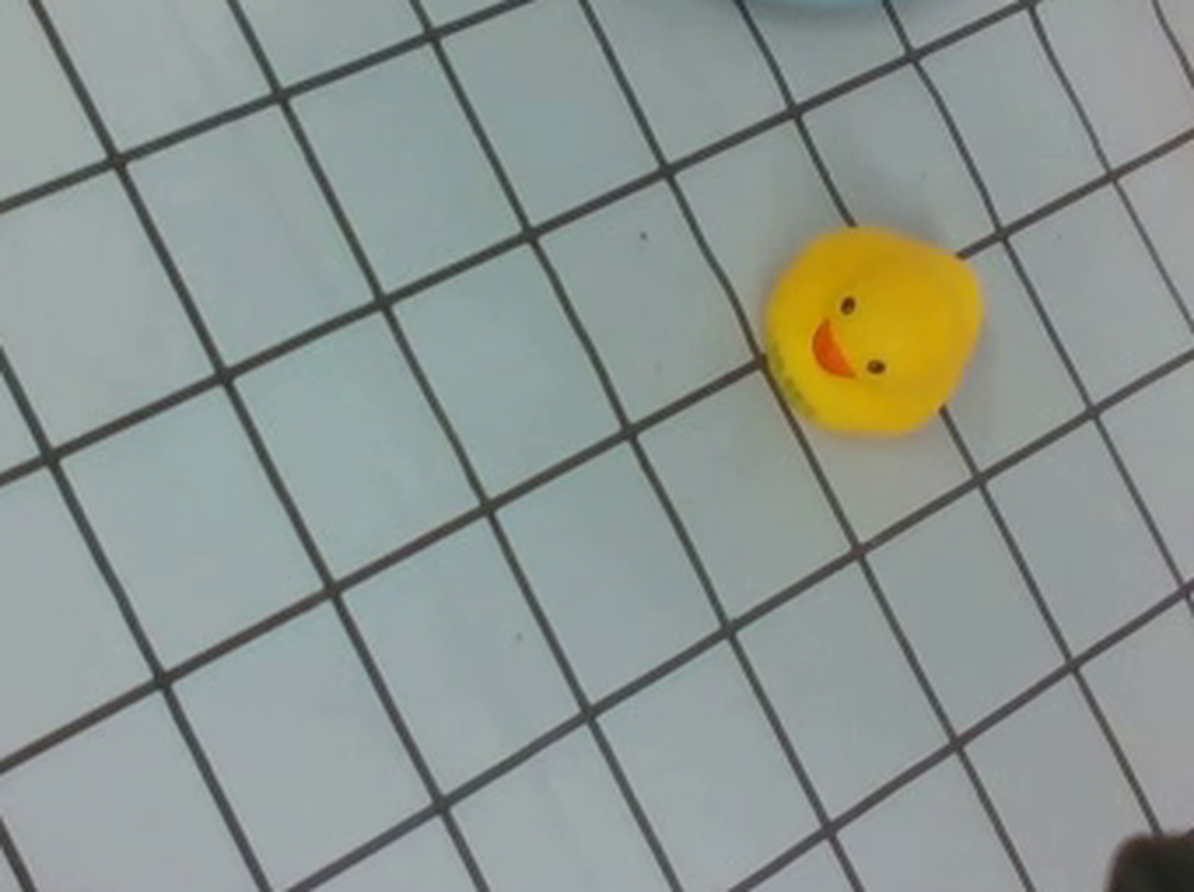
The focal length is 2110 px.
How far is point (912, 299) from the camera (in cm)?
45.1
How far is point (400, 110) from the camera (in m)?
0.453
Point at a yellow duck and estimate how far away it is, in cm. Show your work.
Position in the image: (880, 313)
Opposite edges: (770, 299), (963, 363)
Span in the image = sqrt((963 - 770)**2 + (363 - 299)**2) = 203 px
Real span ~ 4.3 cm
Distance = focal length * real span / span in the image = 2110 * 4.3 / 203 = 44.7 cm
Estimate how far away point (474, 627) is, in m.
0.436
